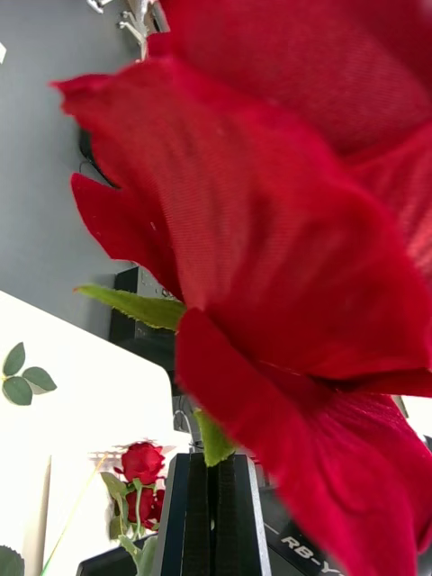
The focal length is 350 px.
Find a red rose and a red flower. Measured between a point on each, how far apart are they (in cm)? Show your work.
Red rose: pixel (146, 502), depth ≈ 60.1 cm
Red flower: pixel (146, 463), depth ≈ 60.0 cm
Difference across the image ≈ 7.0 cm
Depth difference = 60.1 - 60.0 = 0.1 cm
Total distance = sqrt(difference across the image^2 + depth difference^2) = sqrt(7.0^2 + 0.1^2) = 7.0 cm
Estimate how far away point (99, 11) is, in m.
3.300
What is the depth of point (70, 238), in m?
2.001
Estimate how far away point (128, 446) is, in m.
0.624
